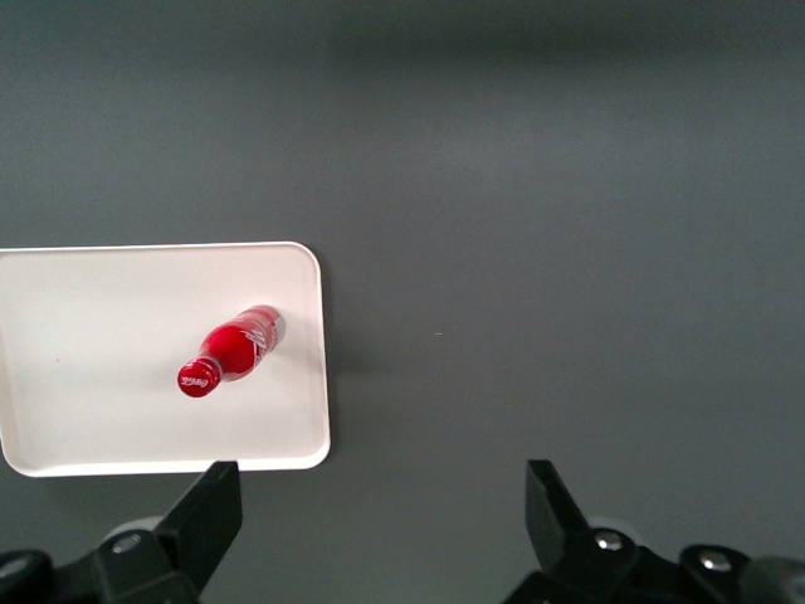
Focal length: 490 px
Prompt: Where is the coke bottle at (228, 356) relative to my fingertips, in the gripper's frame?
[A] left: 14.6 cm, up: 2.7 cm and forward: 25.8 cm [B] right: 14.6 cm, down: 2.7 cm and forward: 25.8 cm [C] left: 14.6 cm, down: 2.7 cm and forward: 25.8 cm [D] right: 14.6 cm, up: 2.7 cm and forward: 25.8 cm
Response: C

